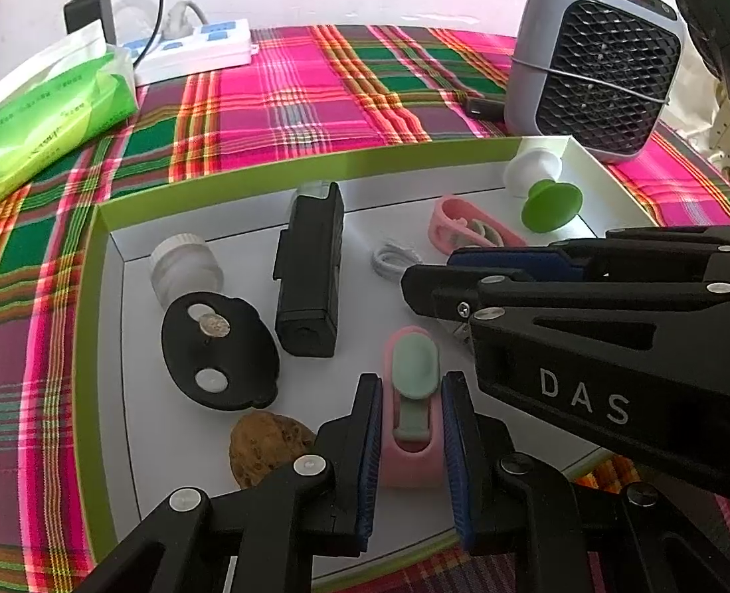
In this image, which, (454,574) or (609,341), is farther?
(454,574)

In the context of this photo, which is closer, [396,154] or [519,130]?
[396,154]

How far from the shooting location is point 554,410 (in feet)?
0.225

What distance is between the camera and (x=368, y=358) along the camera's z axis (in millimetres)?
147

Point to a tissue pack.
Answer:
(52,115)

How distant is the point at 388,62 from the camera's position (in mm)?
328

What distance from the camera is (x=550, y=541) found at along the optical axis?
0.175 ft

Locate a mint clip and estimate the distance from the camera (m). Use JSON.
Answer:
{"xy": [410, 361], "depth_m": 0.116}

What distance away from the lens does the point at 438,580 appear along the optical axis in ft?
0.337

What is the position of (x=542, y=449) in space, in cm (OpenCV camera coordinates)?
(6.2, 5.5, 12.8)

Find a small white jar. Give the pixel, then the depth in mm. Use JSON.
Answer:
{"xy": [185, 265], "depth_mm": 137}

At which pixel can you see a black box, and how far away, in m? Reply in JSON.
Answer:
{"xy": [311, 275], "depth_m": 0.136}

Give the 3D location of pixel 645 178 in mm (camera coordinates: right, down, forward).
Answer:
(215, -90, 251)

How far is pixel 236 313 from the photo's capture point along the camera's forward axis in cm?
13.6

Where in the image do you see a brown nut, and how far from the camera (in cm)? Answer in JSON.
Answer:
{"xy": [268, 443], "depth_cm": 10.0}

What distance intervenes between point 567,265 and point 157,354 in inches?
5.91

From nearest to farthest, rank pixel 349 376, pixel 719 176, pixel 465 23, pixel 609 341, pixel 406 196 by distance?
pixel 609 341 → pixel 349 376 → pixel 406 196 → pixel 719 176 → pixel 465 23

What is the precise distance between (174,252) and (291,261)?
4.4cm

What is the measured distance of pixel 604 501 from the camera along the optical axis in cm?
6.4

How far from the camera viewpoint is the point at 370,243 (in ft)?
0.592

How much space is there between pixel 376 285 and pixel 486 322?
8.6cm

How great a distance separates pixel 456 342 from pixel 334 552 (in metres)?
0.101
